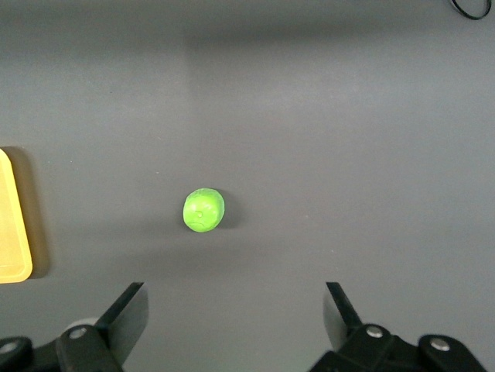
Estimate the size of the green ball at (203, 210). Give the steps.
Physical span: about 7.6 cm
Opposite edges: (203, 188), (203, 232)
Span in the image = 232 - 188 = 44 px
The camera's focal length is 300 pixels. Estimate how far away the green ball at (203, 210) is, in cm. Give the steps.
Depth = focal length * physical span / span in the image = 300 * 7.6 / 44 = 51.8 cm
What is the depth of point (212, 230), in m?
0.58
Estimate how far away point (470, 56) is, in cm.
52.0
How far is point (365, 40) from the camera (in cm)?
51.7
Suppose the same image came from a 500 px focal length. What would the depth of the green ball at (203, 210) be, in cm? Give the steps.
Depth = focal length * physical span / span in the image = 500 * 7.6 / 44 = 86.4 cm
